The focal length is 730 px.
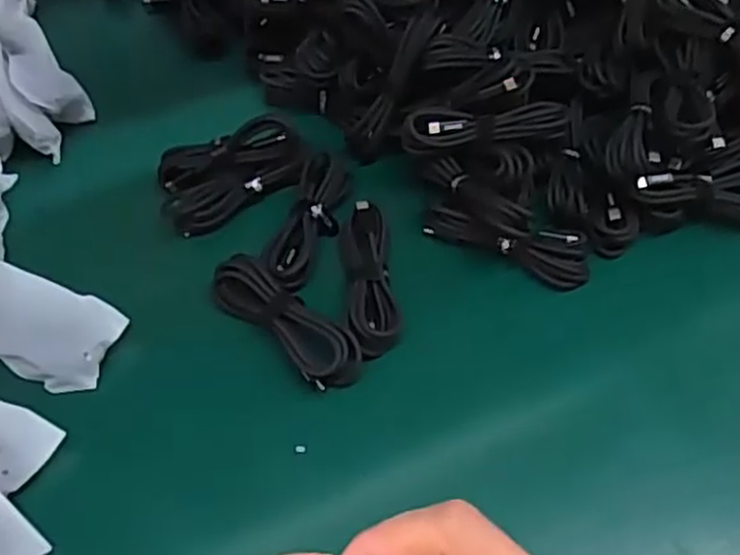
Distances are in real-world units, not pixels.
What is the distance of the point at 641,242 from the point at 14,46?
0.505 meters

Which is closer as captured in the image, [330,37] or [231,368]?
[231,368]

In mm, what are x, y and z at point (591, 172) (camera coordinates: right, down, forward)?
(155, -73, 512)

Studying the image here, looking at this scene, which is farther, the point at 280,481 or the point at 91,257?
the point at 91,257

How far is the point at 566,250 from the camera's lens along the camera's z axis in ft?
1.566

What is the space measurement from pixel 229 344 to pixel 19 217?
20.0cm

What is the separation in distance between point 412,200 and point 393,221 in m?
0.021

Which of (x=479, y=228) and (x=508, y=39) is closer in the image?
(x=479, y=228)

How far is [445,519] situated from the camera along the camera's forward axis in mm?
226

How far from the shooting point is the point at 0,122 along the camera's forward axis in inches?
20.94

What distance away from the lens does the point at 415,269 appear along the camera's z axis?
48.2cm

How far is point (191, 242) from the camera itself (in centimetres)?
50.5

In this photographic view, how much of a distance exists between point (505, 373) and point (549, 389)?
0.027 m

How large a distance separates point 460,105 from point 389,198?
0.081m

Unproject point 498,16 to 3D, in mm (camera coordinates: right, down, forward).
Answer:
(93, -190, 532)

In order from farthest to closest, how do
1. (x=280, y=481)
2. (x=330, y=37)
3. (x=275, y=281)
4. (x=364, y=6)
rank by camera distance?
(x=330, y=37), (x=364, y=6), (x=275, y=281), (x=280, y=481)

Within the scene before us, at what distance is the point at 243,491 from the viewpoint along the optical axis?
1.353 feet

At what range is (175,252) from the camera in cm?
49.8

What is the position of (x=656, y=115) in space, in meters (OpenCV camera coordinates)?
(0.187, -0.106, 0.479)

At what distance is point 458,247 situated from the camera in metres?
0.493

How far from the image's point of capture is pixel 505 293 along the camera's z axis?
471 millimetres

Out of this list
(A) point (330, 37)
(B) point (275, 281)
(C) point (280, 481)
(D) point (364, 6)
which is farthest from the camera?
(A) point (330, 37)

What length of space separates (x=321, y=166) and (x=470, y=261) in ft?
0.416
